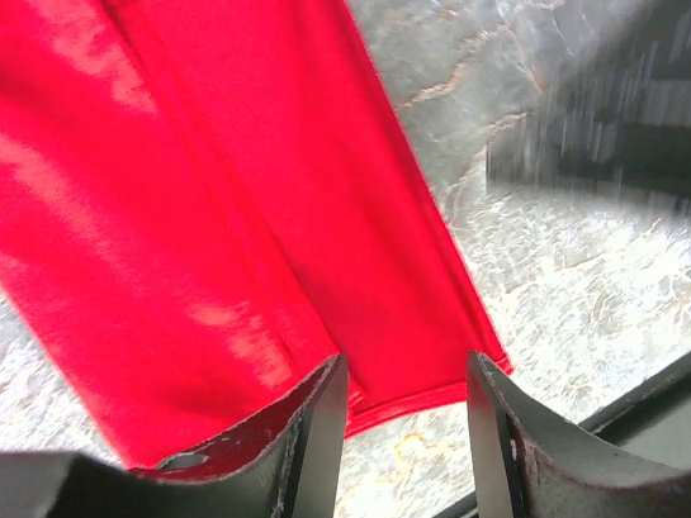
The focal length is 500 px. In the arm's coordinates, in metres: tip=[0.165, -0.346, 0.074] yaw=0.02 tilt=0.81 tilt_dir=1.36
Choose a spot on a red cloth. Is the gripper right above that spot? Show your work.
Red cloth: at (219, 222)
Where the gripper would land: (375, 338)
Offset right in the picture ≈ -0.059 m
Offset up in the picture ≈ 0.047 m
Picture right, in the arm's axes = (cos(yaw), sin(yaw)) = (cos(0.02), sin(0.02)) = (1.000, 0.020)
Picture up, in the arm's axes = (-sin(yaw), cos(yaw)) = (-0.020, 1.000)
Move = offset right * picture right + offset up * picture up = -0.059 * (1.000, 0.020) + 0.047 * (-0.020, 1.000) = (-0.060, 0.046) m
Target = tip + move = (0.165, -0.346) + (-0.060, 0.046) = (0.105, -0.300) m
Length of the move = sqrt((-0.060)^2 + 0.046^2) = 0.076 m
Lined up (within 0.02 m)? 0.076 >= 0.02, so no
